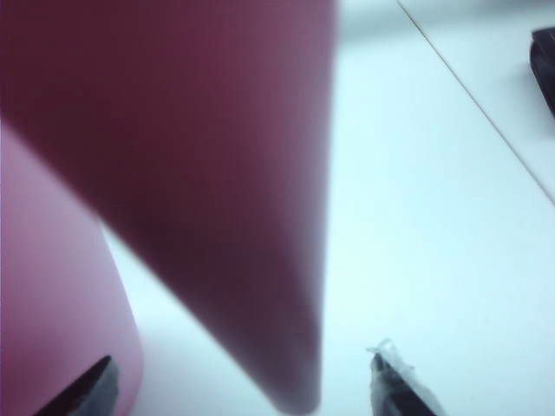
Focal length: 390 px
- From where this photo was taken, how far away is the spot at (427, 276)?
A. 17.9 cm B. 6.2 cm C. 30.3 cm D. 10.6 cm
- A. 17.9 cm
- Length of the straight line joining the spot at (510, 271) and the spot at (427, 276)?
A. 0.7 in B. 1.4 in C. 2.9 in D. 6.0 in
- B. 1.4 in
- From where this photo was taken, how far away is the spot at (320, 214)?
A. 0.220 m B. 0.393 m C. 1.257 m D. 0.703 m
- A. 0.220 m
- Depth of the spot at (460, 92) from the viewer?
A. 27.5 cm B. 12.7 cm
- A. 27.5 cm
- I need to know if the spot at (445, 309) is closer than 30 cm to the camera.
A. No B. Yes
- B. Yes
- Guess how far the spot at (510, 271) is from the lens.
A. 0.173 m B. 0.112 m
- A. 0.173 m
